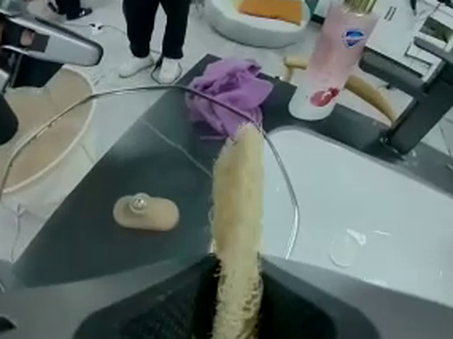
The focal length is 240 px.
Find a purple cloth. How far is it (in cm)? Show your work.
Position in the image: (229, 80)
Edges: (192, 82), (257, 104)
Apparent size = sqrt((257 - 192)^2 + (104 - 82)^2) = 69 px
Actual size: about 10.4 cm
Distance from the camera = focal length * actual size / apparent size = 240 * 10.4 / 69 = 36.2 cm
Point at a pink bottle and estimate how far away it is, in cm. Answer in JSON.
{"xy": [350, 24], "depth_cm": 26.1}
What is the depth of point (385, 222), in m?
0.295
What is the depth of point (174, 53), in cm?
153.9
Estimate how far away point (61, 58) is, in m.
0.217
